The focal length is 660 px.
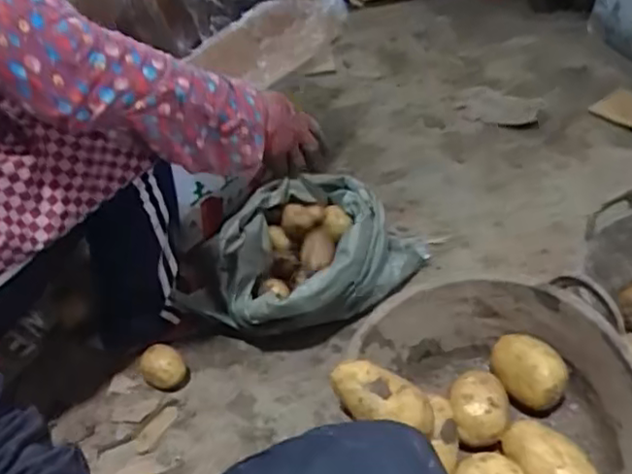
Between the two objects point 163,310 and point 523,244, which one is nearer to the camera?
point 163,310

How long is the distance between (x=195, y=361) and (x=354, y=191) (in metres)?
0.38

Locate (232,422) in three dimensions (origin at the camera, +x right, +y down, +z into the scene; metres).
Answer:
(-0.118, 0.262, 0.940)

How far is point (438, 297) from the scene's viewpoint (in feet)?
3.00

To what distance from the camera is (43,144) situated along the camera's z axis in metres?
0.72

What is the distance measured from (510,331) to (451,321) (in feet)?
0.27

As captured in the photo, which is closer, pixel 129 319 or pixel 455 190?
pixel 129 319

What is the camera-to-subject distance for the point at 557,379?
86.4 centimetres

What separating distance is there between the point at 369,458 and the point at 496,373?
525 millimetres

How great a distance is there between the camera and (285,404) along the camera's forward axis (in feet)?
3.13

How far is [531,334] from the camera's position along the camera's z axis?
3.017ft

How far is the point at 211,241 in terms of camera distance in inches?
45.67

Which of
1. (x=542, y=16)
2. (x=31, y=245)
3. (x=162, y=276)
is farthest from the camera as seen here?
(x=542, y=16)

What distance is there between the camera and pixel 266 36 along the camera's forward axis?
1.11 m

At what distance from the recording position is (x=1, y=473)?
322 millimetres

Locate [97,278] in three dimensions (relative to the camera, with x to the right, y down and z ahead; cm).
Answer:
(-31.1, 5.9, 94.4)

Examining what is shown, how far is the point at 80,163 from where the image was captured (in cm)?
74.7

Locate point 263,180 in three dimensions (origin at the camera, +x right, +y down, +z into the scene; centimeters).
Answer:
(-9.2, -10.0, 117.0)

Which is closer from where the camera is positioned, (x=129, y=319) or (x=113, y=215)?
(x=113, y=215)

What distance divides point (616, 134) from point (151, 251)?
113.4 centimetres

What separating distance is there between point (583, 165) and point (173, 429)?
0.93 meters

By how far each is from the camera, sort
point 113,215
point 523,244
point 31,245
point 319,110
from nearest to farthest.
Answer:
point 31,245 < point 113,215 < point 523,244 < point 319,110

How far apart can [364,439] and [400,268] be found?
666mm
